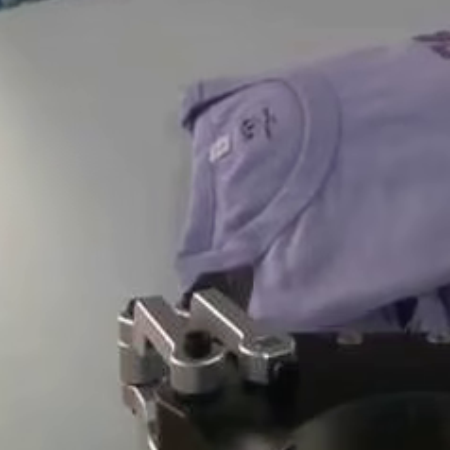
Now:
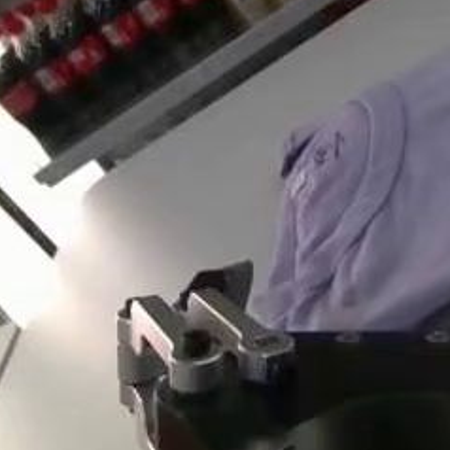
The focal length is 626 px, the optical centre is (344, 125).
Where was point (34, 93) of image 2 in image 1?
out of view
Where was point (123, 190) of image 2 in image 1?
[2, 42]
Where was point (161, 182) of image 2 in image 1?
[48, 50]
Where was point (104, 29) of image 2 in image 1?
out of view
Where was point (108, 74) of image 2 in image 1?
out of view
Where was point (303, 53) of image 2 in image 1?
out of view
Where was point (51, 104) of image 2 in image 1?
out of view
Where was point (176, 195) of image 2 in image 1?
[64, 71]
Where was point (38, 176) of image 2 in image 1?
out of view
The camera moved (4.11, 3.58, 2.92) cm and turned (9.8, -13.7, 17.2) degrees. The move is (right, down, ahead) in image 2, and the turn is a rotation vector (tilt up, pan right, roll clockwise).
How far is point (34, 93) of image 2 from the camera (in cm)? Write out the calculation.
In image 1: out of view, so can't triangulate
Estimated depth ≈ 108.9 cm
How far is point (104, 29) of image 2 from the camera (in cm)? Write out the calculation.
In image 1: out of view, so can't triangulate
Estimated depth ≈ 107.0 cm
